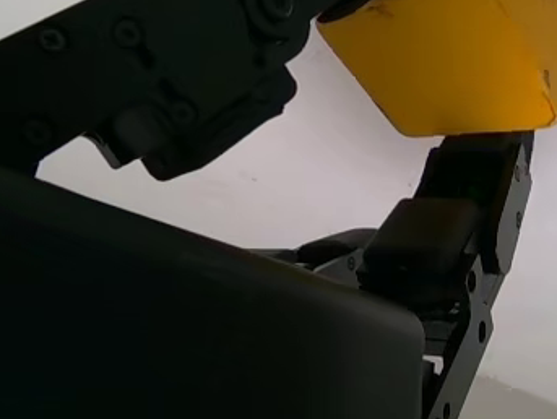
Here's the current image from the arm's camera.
Report the depth value at the spot at (x=356, y=104). I need it in metres. Return JSON.
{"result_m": 0.263}

How far is the spot at (x=330, y=168) located from the spot at (x=356, y=104)? I need it in metres. Return JSON.
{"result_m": 0.070}

Between the spot at (x=515, y=106) and the spot at (x=538, y=296), which is nearer the lens? Return JSON.
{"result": "spot at (x=515, y=106)"}

